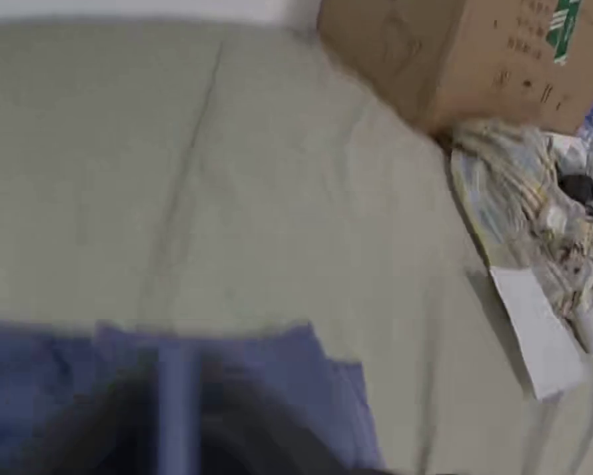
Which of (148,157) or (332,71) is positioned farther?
(332,71)

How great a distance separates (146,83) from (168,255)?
1.235 feet

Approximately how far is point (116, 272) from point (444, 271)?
0.34 m

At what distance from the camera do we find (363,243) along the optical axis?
41.8 centimetres

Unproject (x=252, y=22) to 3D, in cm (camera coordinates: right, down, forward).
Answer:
(-9.7, -61.8, 97.8)

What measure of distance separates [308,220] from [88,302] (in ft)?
0.80

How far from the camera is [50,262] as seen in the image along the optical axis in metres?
0.29

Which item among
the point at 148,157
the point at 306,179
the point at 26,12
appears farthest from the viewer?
the point at 26,12

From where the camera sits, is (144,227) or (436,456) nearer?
(436,456)

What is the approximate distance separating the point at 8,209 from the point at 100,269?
0.13 metres

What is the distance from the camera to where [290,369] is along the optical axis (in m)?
0.27

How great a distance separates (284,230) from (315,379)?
17.4cm

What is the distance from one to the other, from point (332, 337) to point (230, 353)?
95mm

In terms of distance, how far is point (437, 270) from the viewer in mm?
420

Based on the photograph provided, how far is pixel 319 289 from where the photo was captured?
35.6cm

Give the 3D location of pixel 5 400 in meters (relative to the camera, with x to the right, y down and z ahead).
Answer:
(-0.174, 0.113, 0.177)

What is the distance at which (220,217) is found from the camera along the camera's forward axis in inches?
15.15

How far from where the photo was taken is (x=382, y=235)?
1.426 ft

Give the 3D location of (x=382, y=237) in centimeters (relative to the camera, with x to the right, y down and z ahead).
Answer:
(9.9, 0.1, 43.3)

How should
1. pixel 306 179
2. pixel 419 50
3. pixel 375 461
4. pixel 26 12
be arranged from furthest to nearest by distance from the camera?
1. pixel 26 12
2. pixel 419 50
3. pixel 306 179
4. pixel 375 461

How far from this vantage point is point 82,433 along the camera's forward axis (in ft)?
0.20

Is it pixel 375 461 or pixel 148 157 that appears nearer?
pixel 375 461

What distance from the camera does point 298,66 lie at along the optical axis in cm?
75.8
